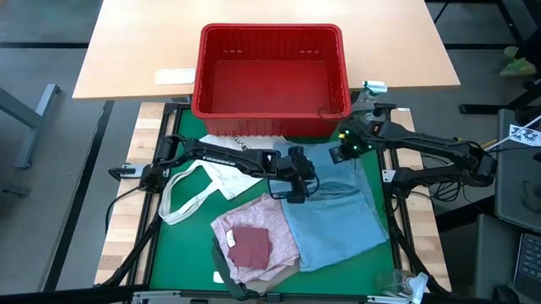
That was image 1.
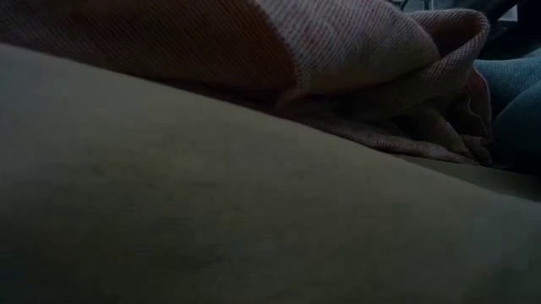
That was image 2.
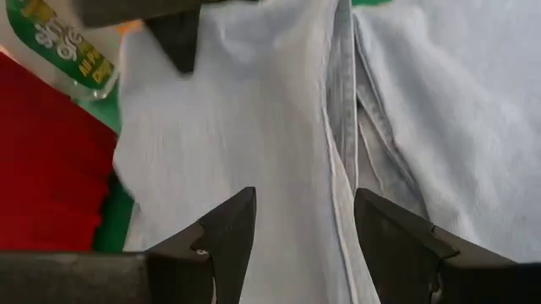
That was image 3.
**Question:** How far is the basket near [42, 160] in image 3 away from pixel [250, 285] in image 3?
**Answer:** 18.3 centimeters.

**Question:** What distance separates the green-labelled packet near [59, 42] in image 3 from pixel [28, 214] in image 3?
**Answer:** 19.9 centimeters.

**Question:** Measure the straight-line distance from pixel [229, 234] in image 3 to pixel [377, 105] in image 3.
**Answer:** 22.1 centimeters.

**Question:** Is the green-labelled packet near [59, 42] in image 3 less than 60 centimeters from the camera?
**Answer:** Yep.

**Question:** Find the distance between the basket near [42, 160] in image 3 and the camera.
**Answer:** 20.5 centimeters.

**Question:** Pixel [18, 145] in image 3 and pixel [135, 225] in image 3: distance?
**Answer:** 10.6 centimeters.

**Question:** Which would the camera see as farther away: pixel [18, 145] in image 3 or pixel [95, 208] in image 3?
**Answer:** Pixel [95, 208] in image 3.

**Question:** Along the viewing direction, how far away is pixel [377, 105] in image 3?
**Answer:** 25.1 centimeters.

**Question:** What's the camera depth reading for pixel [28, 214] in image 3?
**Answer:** 19.1 centimeters.

